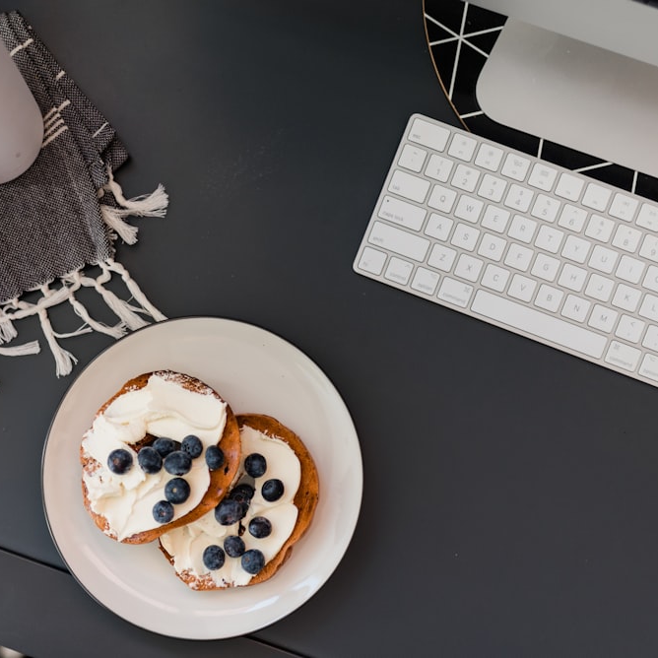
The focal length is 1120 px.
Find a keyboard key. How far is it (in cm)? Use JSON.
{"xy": [539, 324], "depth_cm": 73.9}
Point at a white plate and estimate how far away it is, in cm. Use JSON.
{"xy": [245, 389], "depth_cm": 74.0}
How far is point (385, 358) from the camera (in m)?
0.75
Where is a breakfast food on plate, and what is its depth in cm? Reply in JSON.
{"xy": [157, 455], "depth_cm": 68.3}
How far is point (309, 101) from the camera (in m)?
0.77
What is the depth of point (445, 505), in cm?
74.1
